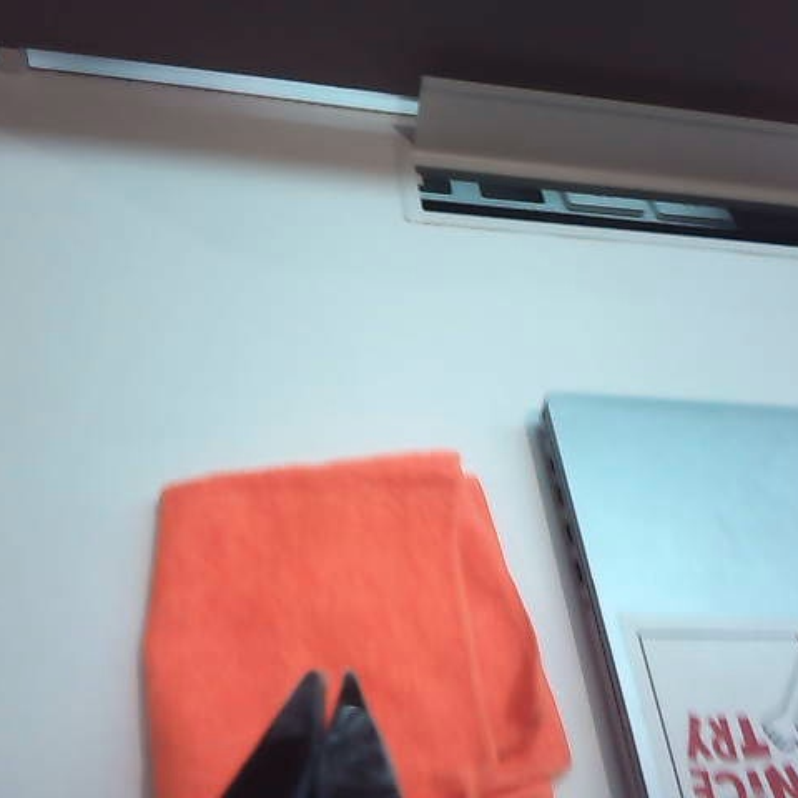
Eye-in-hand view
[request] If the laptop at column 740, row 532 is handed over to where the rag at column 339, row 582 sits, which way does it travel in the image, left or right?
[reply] left
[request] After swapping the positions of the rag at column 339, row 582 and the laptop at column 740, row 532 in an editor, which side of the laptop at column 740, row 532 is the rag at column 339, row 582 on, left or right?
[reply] right
